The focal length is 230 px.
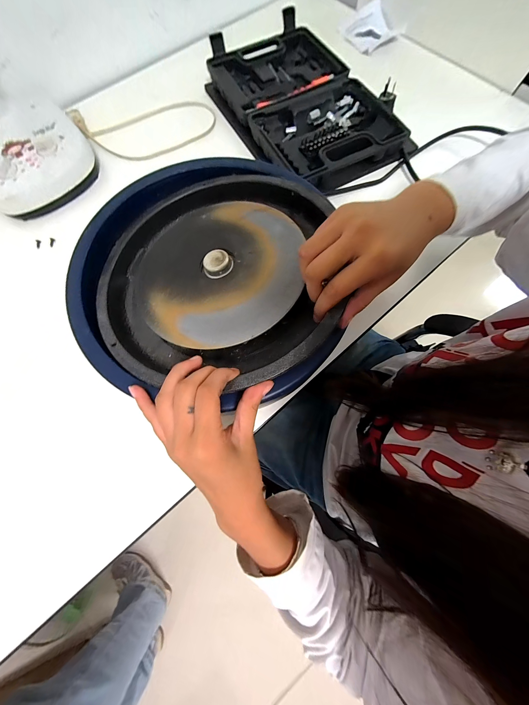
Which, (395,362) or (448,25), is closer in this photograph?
(395,362)

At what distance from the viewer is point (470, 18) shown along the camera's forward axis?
1.399 feet

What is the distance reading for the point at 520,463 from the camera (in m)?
0.159

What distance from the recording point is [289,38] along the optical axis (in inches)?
17.06

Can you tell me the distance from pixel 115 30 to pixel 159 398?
0.759m

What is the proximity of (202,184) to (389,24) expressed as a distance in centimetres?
59.4

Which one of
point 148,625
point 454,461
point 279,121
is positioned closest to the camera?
point 454,461

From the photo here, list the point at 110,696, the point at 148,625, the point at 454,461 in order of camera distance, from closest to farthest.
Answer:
the point at 454,461
the point at 110,696
the point at 148,625

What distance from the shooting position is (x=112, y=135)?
0.412 m

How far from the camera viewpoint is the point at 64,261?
0.359 meters

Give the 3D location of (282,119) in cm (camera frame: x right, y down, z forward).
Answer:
(3.1, -39.0, 38.3)

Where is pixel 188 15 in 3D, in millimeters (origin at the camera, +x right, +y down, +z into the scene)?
(-155, -689, 467)

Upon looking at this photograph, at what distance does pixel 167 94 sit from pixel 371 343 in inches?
27.26

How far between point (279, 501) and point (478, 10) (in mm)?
889

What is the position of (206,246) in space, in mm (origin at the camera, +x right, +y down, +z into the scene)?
(-62, -115, 247)

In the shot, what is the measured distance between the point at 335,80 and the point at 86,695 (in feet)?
4.147

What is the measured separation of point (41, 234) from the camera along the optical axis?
14.06 inches

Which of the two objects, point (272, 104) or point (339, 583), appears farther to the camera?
point (272, 104)

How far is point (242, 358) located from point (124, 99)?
2.189 feet

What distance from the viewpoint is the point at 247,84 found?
42.2 cm

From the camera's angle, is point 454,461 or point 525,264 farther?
point 525,264

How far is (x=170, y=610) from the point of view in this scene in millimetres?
811

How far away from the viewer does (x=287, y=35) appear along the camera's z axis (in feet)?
1.436
